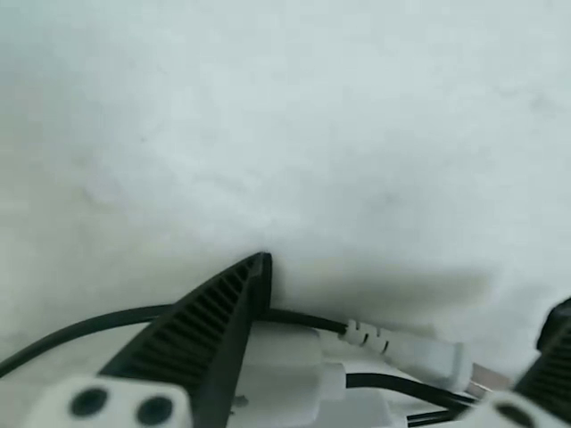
I'd like the distance from the camera to pixel (109, 230). Approximately 124 millimeters.
Quick one: how much further out is pixel (312, 340) than pixel (325, 96)? Approximately 32 millimeters.
Please give distance of pixel (431, 283) from pixel (325, 96). Approximately 74 millimeters.
Which is the more distant of pixel (452, 143) and the ribbed collar at (366, 335)? The ribbed collar at (366, 335).
